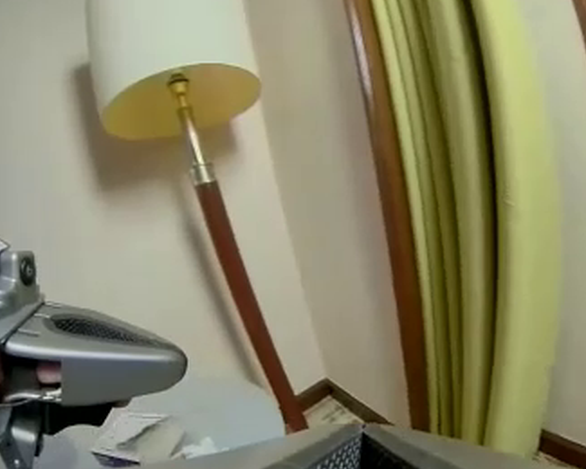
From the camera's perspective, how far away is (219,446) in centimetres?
41.1

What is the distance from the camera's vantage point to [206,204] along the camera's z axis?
714 mm

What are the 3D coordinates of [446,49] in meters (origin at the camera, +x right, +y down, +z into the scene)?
(0.246, -0.342, 0.399)

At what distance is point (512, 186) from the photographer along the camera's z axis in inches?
13.19

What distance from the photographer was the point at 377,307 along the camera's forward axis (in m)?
0.733

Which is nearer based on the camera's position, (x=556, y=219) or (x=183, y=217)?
(x=556, y=219)

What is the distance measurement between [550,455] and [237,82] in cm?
147.9

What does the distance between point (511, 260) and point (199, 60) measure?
689mm

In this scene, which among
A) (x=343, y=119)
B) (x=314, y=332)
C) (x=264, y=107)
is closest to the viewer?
(x=343, y=119)

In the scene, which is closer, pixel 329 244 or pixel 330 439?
pixel 330 439

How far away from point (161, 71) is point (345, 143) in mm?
441

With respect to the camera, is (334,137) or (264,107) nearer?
(334,137)

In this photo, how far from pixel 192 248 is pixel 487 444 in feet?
3.547

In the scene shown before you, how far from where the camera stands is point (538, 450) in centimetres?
48.4

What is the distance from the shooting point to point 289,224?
110.6cm

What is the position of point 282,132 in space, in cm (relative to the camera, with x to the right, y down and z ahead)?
(-4.6, -35.9, 97.2)

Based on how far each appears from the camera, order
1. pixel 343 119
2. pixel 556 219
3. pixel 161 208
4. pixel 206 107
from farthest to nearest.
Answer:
pixel 161 208 → pixel 206 107 → pixel 343 119 → pixel 556 219

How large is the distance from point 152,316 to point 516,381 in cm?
107.5

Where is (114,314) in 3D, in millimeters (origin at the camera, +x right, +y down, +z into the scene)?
(-606, 240, 846)

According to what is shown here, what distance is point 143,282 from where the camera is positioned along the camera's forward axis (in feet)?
2.937

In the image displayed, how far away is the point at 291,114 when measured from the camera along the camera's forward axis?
2.926 feet

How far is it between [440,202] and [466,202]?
105mm

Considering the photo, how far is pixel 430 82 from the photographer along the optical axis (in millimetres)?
491
